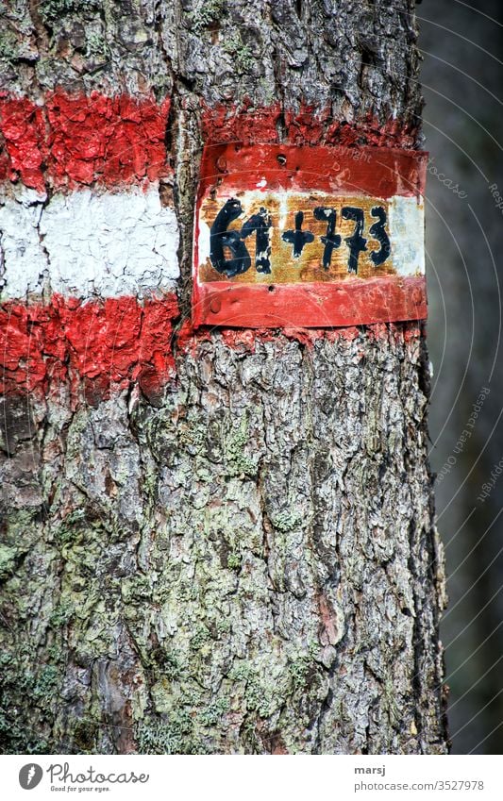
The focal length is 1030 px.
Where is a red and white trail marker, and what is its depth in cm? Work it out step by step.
Position in the image: (310, 236)
Edge pixels: (194, 243), (423, 230)
Size in the image = √((423 − 194)² + (243 − 230)²) = 229 px
Actual size ≈ 15.5 cm
Depth = focal length × actual size / size in the image = 1030 × 15.5 / 229 = 69.7 cm
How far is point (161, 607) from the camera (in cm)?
70.1
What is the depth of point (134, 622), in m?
0.699
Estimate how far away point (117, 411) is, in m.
0.691
